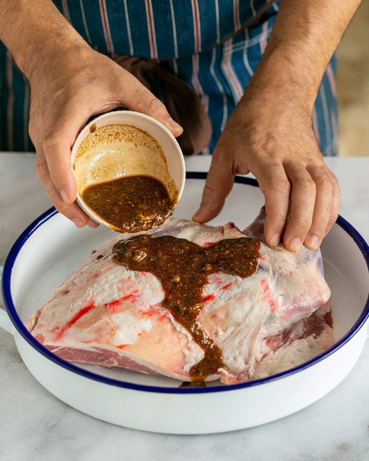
As seen in the photo, which lies farther from the camera: the white ceramic bowl at (136,159) or pixel (202,9)?
Pixel (202,9).
Tell me the distance from the camera to the raw meat. I need it in centimeters. No need to be exact.
Approx. 75 cm.
how far the raw meat at (226,316) from the white ceramic bowl at (136,159)
I need it in centimeters. No need to be exact.
Approx. 17 cm.
What's the straight distance from pixel (150,309) over to pixel (299,263)? I need it in centimeters. No need to be exact.
Approx. 14 cm.
At what distance from the camera does pixel (299,263) appear? I need it in centimeters. No need to be exact.
Approx. 79 cm.
distance from pixel (147,113) to pixel (202,9)? I need it in centimeters. No need to be exact.
Approx. 25 cm.
What's the range from the camera to pixel (150,309)? I need it in centimeters. No need to be exact.
Approx. 75 cm.
What's the distance from my viewpoint to pixel (147,113)? I need it in centimeters. No need to be exact.
Approx. 78 cm.
